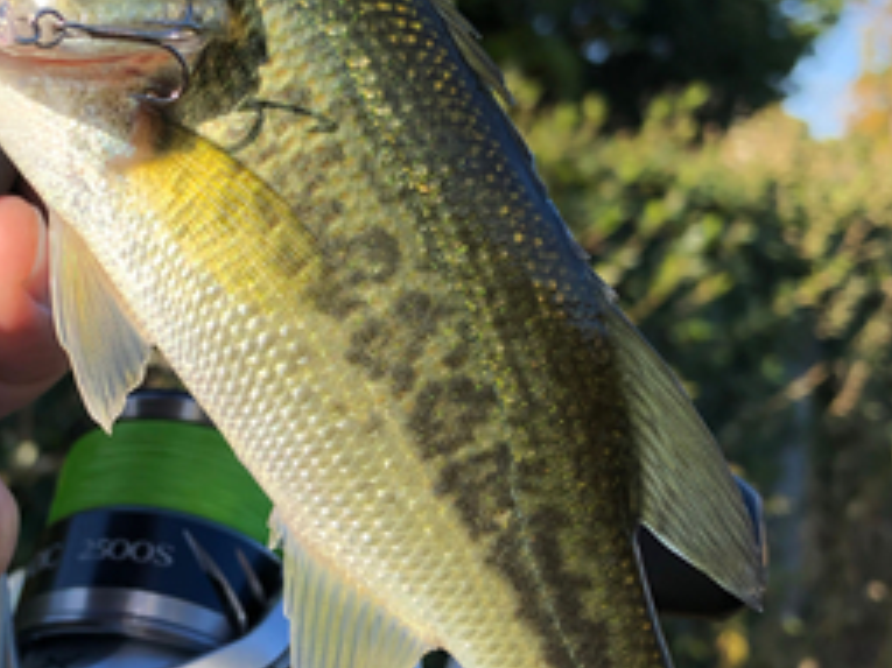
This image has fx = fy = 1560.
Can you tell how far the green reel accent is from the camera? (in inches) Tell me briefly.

Depth: 11.3 in.

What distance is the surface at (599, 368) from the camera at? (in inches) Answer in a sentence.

The camera is 8.9 in from the surface at (599, 368).

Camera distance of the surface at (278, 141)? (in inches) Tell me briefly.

Estimated at 8.7 in.

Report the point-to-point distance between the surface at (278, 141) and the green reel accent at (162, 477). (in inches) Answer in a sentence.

I get 3.5 in.

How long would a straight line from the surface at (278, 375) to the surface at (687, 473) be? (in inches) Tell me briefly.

Best guess: 2.5 in.

